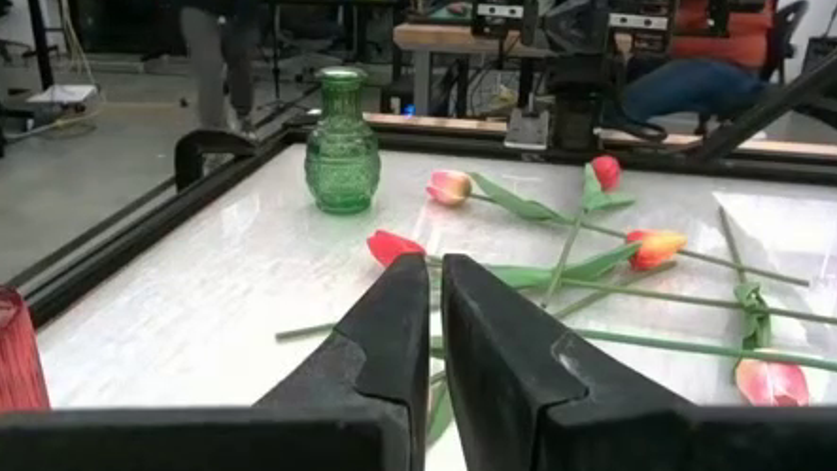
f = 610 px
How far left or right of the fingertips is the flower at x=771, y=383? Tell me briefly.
About 19.8 cm right, I think.

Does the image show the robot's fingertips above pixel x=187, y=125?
No.

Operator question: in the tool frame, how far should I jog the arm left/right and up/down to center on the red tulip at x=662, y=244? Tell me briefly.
The gripper should go 21.1 cm right and 15.5 cm down.

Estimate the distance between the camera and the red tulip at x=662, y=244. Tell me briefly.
Approximately 47.5 cm.

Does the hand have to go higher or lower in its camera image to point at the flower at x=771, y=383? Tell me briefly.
Direction: down.

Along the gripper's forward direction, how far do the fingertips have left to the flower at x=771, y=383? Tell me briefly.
That'd be 16.8 cm.

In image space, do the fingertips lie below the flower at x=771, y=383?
No.

